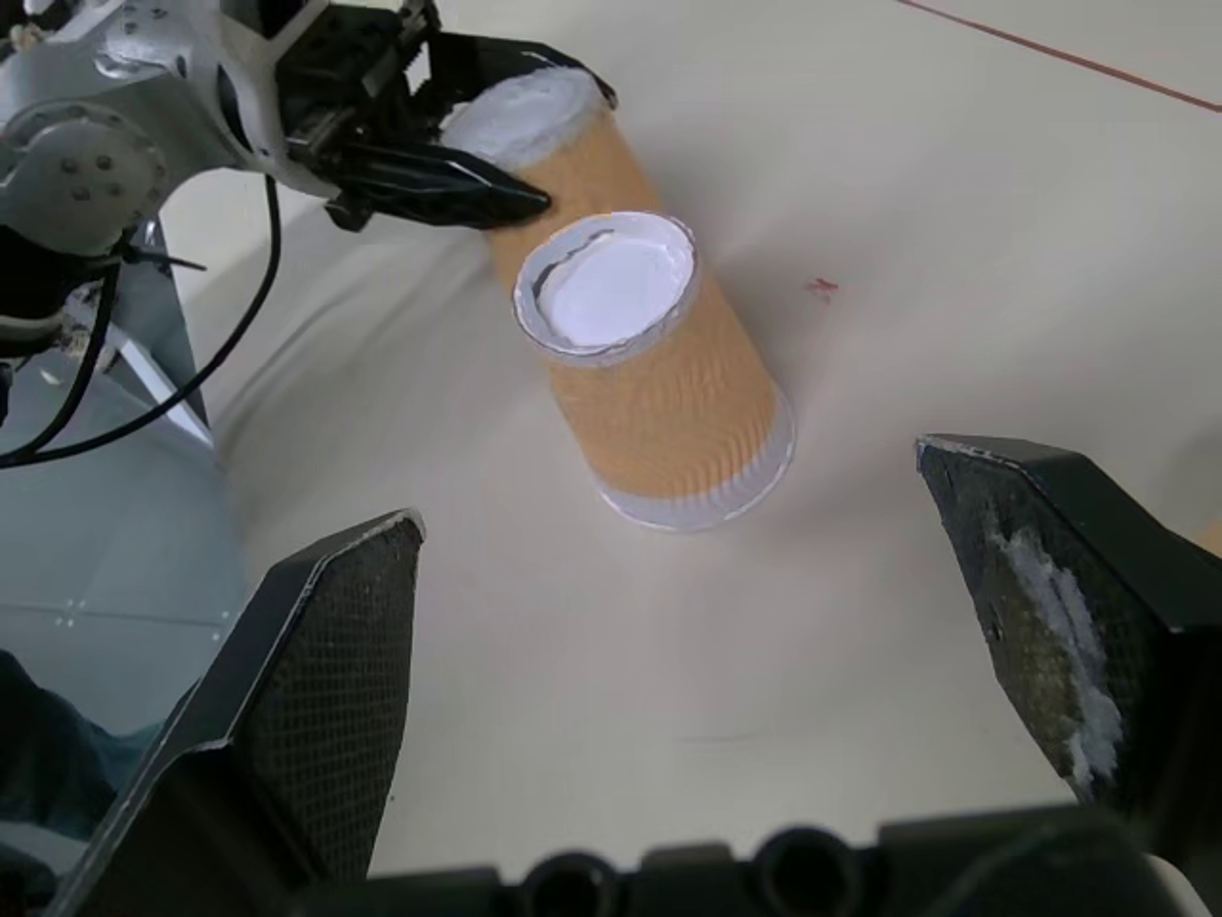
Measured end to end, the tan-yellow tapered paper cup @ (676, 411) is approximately 4in.
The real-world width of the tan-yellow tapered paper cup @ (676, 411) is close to 2in.
